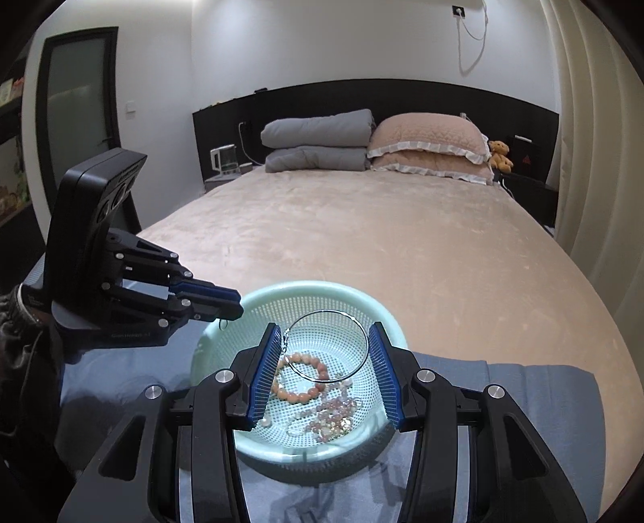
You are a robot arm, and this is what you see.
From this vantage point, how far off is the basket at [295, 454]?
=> Approx. 5.4 inches.
